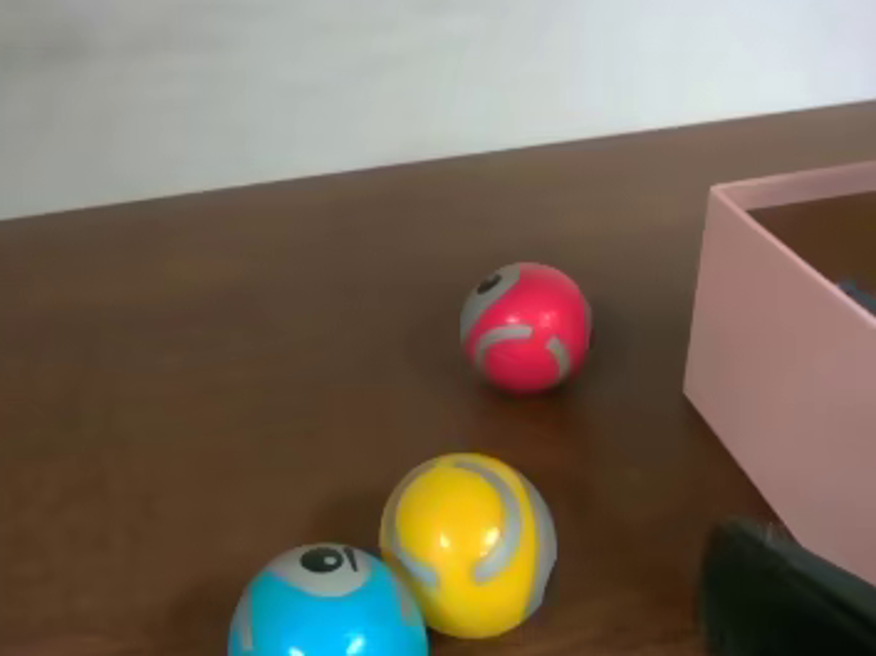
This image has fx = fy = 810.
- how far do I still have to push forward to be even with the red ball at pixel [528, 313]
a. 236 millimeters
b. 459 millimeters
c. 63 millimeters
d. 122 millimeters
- a
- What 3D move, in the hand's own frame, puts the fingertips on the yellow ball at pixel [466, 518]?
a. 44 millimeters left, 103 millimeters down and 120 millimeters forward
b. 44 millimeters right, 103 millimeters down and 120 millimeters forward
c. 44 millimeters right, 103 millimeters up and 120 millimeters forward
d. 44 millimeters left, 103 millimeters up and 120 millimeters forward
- b
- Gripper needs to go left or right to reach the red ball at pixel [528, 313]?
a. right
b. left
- a
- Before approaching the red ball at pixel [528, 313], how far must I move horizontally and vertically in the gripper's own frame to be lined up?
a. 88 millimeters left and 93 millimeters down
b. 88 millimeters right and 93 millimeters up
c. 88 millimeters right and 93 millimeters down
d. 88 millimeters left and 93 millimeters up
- c
